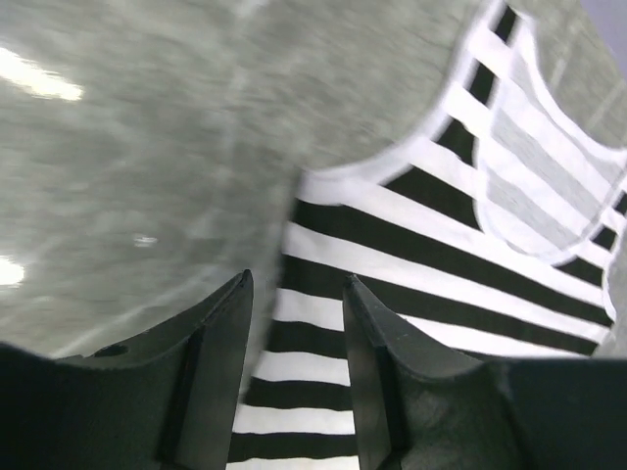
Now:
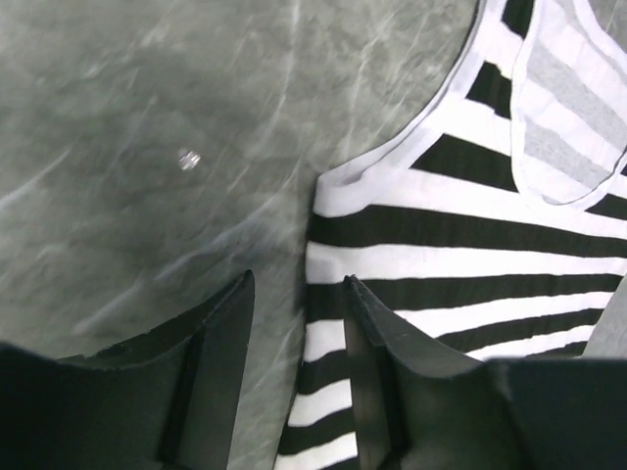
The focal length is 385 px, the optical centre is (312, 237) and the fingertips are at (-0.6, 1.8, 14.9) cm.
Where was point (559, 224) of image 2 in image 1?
[525, 272]
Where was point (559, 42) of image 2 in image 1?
[522, 116]
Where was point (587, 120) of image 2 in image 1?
[552, 185]
